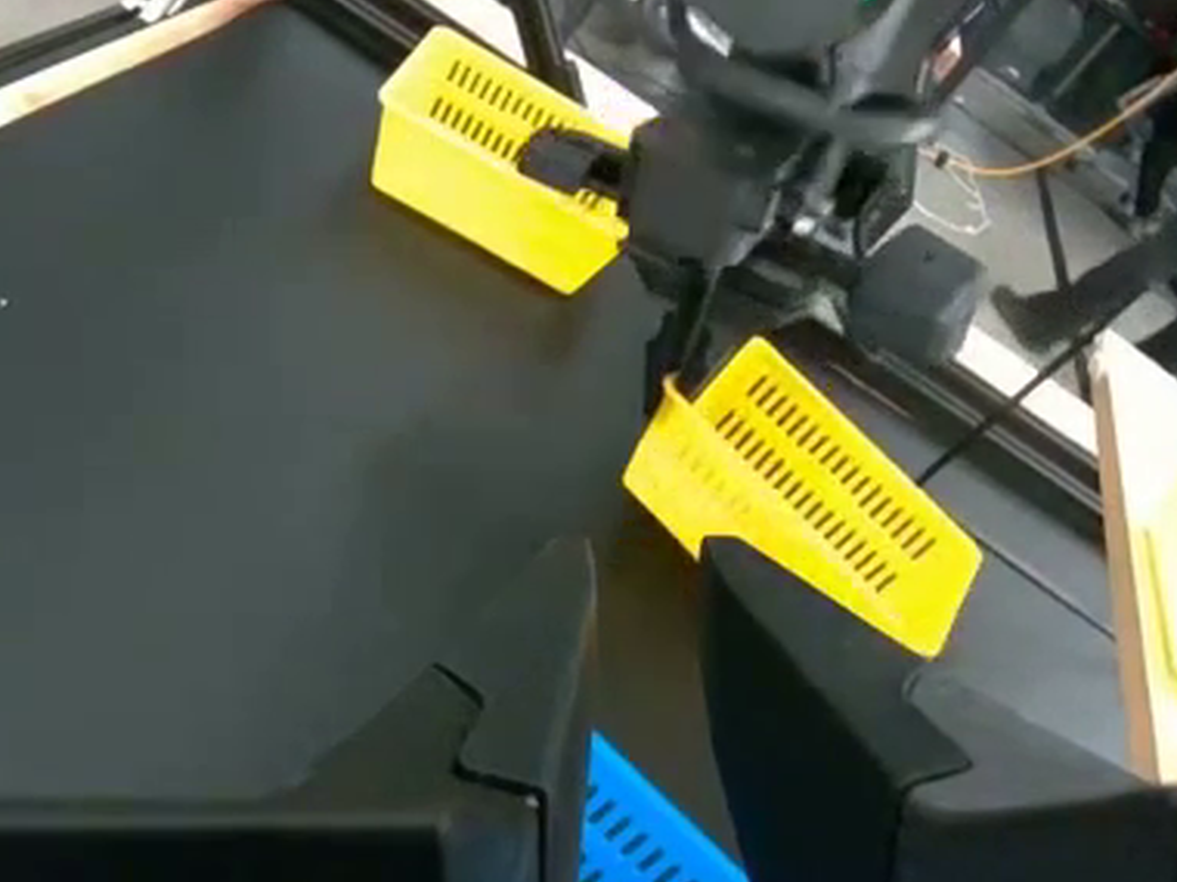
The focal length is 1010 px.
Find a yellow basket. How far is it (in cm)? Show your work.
Position in the image: (760, 422)
Opposite edges: (668, 387), (937, 648)
Apparent size = sqrt((937 - 668)**2 + (648 - 387)**2) = 375 px
True size ~ 17.0 cm
Distance from the camera = focal length * true size / apparent size = 1010 * 17.0 / 375 = 45.8 cm
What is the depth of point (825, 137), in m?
0.335
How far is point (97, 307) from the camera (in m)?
0.406
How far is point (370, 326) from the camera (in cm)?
47.9
